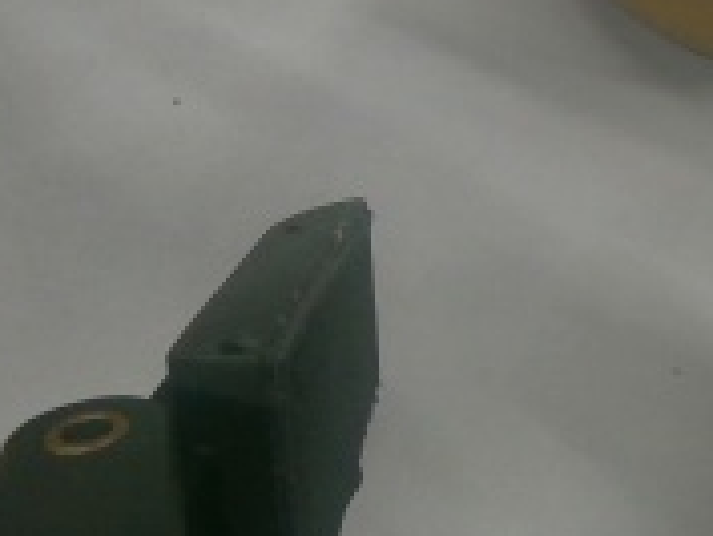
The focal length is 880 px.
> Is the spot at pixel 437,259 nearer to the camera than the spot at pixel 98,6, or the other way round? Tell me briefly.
The spot at pixel 437,259 is in front.
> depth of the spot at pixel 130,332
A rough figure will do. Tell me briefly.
Maybe 6 inches.
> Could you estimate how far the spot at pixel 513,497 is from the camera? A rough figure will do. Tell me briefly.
It's about 5 inches away.
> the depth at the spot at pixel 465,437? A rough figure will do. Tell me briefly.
Depth: 5 inches.
